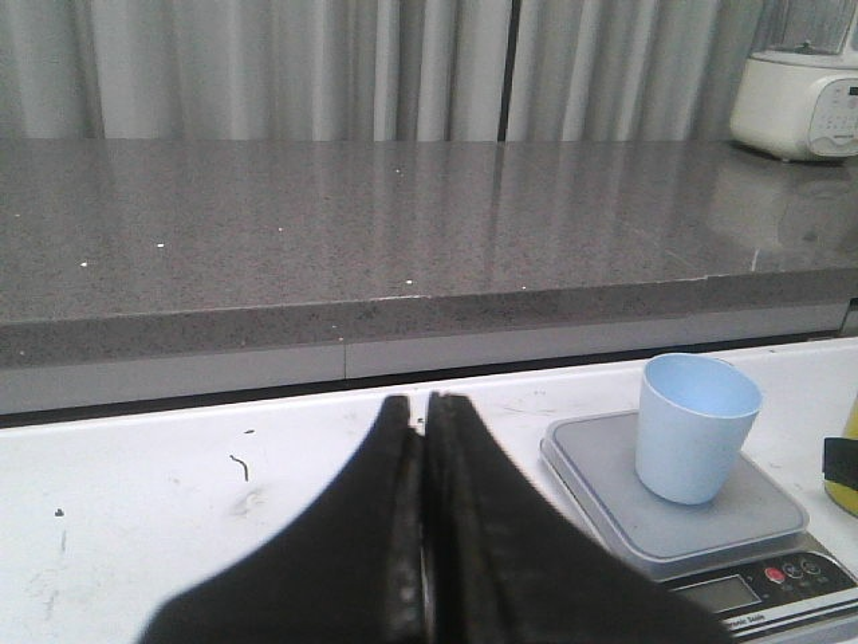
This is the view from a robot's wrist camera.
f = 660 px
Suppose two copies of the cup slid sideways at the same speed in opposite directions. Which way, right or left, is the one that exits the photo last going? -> left
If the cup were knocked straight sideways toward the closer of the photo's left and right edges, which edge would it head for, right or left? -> right
